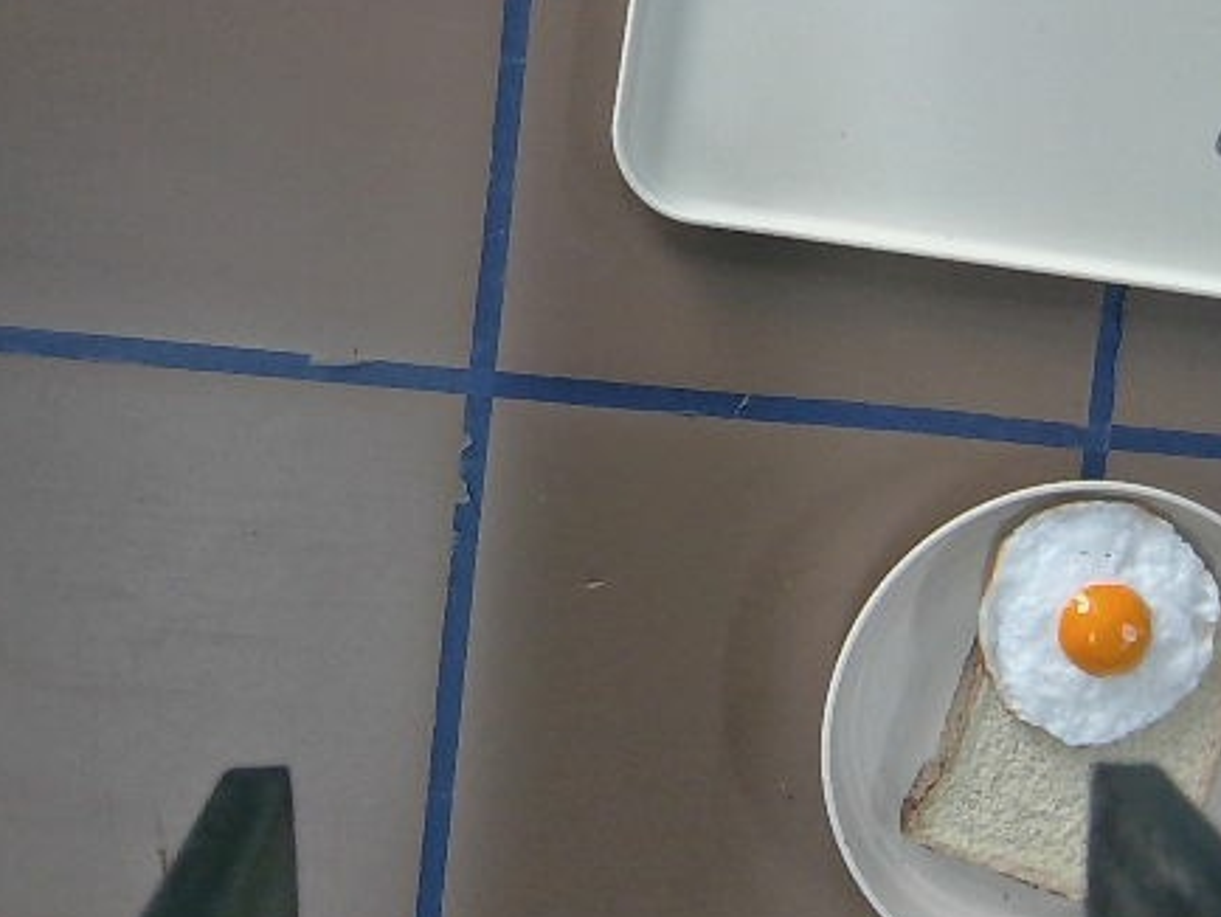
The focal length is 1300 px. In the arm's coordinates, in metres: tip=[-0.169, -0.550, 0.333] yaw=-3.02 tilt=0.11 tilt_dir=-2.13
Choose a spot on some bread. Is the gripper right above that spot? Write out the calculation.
Bread: at (1000, 803)
Where the gripper would land: (557, 461)
Offset right in the image ≈ 0.166 m
Offset up in the image ≈ -0.133 m
Image right, in the arm's axes = (cos(yaw), sin(yaw)) = (cos(-3.02), sin(-3.02)) = (-0.993, -0.121)
Image up, in the arm's axes = (-sin(yaw), cos(yaw)) = (0.121, -0.993)
Move = offset right × image right + offset up × image up = 0.166 × (-0.993, -0.121) + (-0.133) × (0.121, -0.993) = (-0.181, 0.112) m
Goal = tip + move = (-0.169, -0.550) + (-0.181, 0.112) = (-0.350, -0.438) m
Distance to move = √((-0.181)² + 0.112²) = 0.213 m
Lined up (within 0.02 m)? 0.213 ≥ 0.02, so no
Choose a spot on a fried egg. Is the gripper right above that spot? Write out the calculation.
Fried egg: at (1098, 608)
Where the gripper would land: (557, 461)
Offset right in the image ≈ 0.197 m
Offset up in the image ≈ -0.055 m
Image right, in the arm's axes = (cos(yaw), sin(yaw)) = (cos(-3.02), sin(-3.02)) = (-0.993, -0.121)
Image up, in the arm's axes = (-sin(yaw), cos(yaw)) = (0.121, -0.993)
Move = offset right × image right + offset up × image up = 0.197 × (-0.993, -0.121) + (-0.055) × (0.121, -0.993) = (-0.202, 0.031) m
Goal = tip + move = (-0.169, -0.550) + (-0.202, 0.031) = (-0.371, -0.519) m
Distance to move = √((-0.202)² + 0.031²) = 0.204 m
Lined up (within 0.02 m)? 0.204 ≥ 0.02, so no
